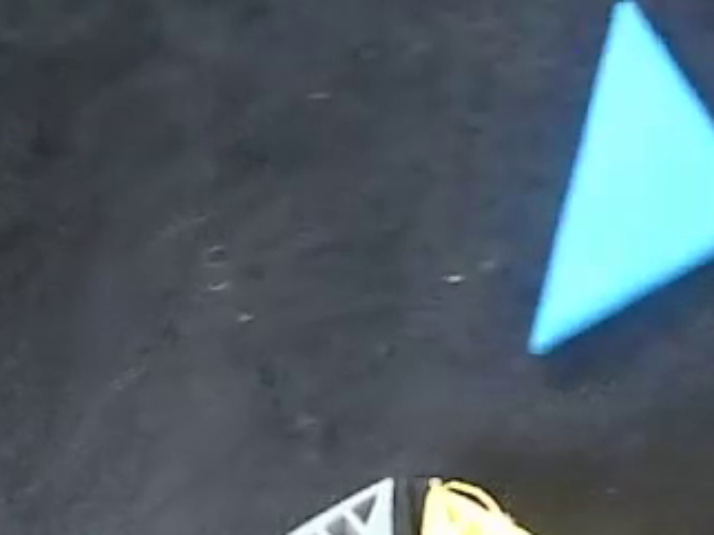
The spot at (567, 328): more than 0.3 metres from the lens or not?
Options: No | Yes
No
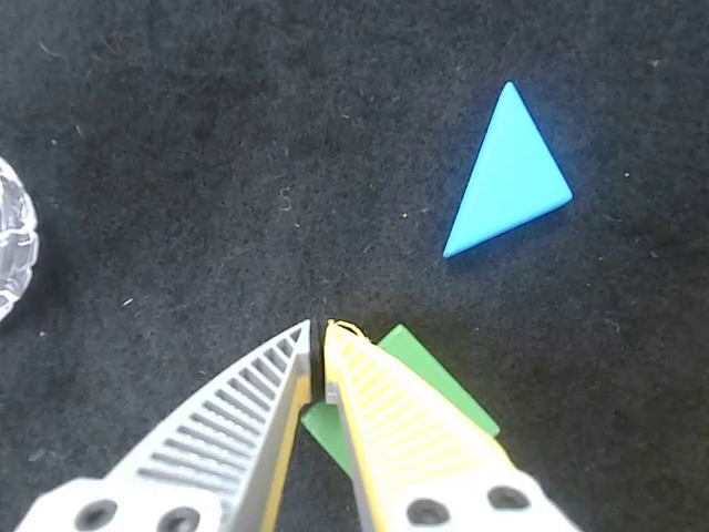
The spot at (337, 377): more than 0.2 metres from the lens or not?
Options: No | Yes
No
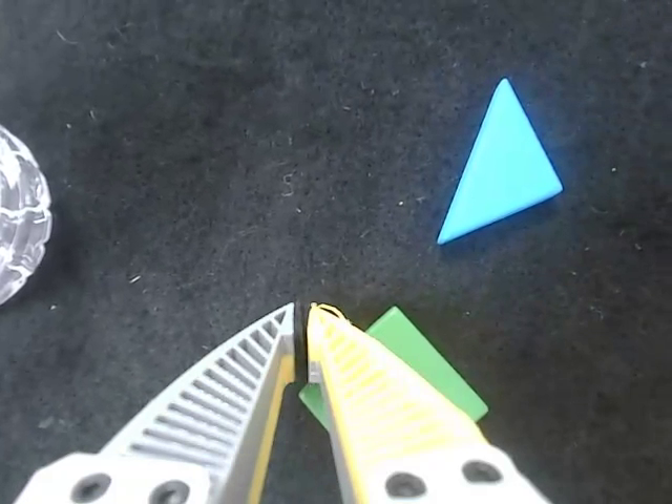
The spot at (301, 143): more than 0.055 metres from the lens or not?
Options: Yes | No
Yes
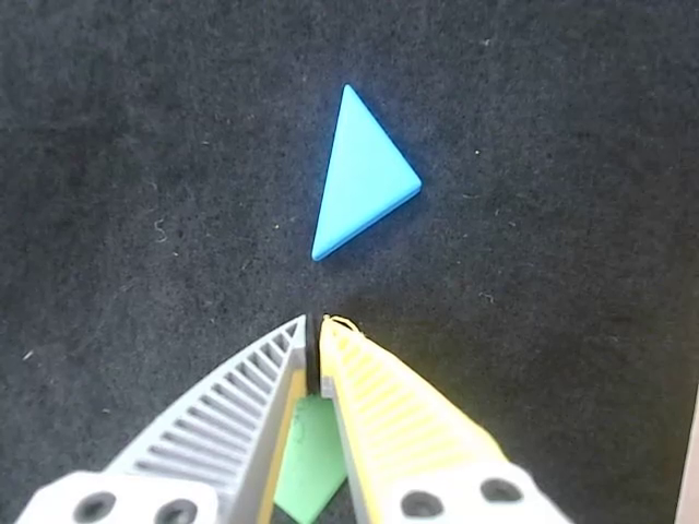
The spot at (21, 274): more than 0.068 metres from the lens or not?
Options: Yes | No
Yes
